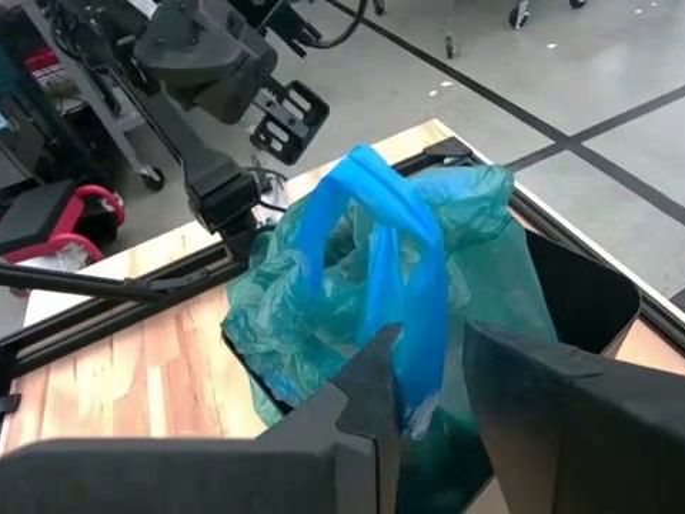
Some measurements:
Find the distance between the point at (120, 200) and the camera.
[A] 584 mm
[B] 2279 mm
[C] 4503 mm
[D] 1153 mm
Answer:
[B] 2279 mm
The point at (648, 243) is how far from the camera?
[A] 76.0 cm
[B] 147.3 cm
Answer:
[B] 147.3 cm
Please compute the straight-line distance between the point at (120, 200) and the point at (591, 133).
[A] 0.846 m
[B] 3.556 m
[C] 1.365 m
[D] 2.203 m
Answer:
[D] 2.203 m
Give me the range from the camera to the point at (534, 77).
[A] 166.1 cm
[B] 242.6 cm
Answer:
[B] 242.6 cm
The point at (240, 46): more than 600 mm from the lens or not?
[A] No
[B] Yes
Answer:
[A] No
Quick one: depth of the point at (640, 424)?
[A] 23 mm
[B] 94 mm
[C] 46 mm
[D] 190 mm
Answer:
[C] 46 mm
